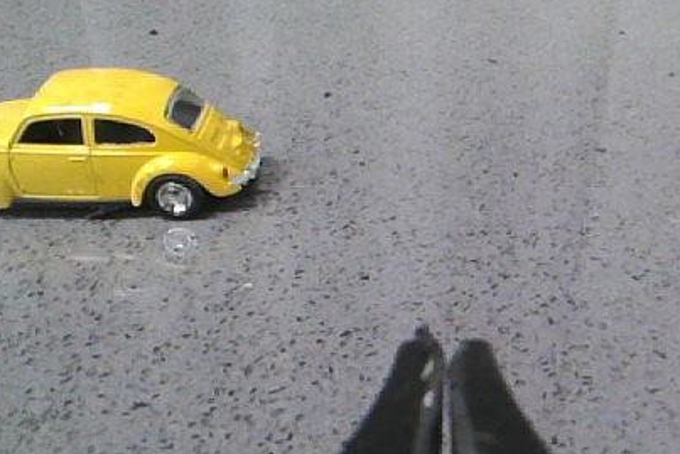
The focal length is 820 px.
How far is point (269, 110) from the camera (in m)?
0.36
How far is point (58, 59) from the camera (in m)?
0.40
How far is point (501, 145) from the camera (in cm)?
33.6
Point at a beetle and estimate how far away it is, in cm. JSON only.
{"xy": [88, 144], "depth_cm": 27.2}
